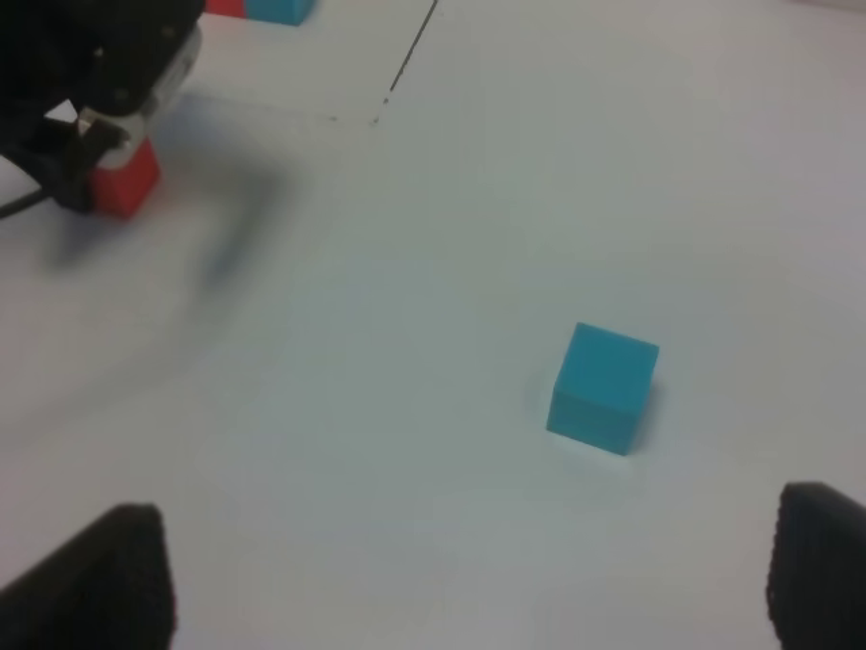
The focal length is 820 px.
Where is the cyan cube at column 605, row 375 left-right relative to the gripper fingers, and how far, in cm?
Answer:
From here, 8.8 centimeters right.
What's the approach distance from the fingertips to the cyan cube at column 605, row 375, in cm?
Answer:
25.9 centimeters from the fingertips.
